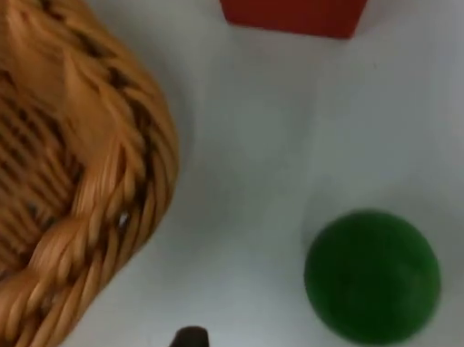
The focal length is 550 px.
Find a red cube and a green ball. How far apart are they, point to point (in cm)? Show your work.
Red cube: at (326, 10), depth ≈ 18.2 cm
Green ball: at (372, 273), depth ≈ 16.9 cm
Offset in the image plane ≈ 8.6 cm
Depth offset = 18.2 - 16.9 = 1.3 cm
Distance = √(offset in the image plane² + depth offset²) = √(8.6² + 1.3²) = 8.7 cm
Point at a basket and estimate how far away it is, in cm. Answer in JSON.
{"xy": [62, 142], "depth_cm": 20.1}
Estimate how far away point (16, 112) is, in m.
0.203
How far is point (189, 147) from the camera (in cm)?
21.1
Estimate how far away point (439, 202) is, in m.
0.204
